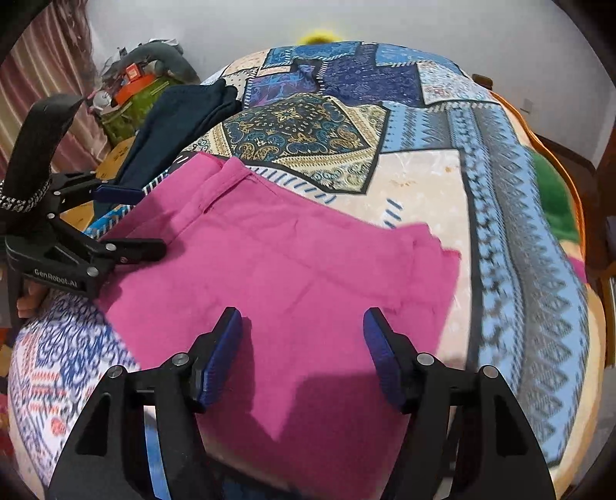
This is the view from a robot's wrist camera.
From the camera's viewpoint, is pixel (407, 194) closer in than pixel (305, 120)? Return a boolean.
Answer: True
What's the distance from my viewpoint to pixel (312, 459)? I need it in cm. Digits only.
Answer: 8
Pixel (228, 352) or pixel (237, 284): which one is nearer the camera?
Answer: pixel (228, 352)
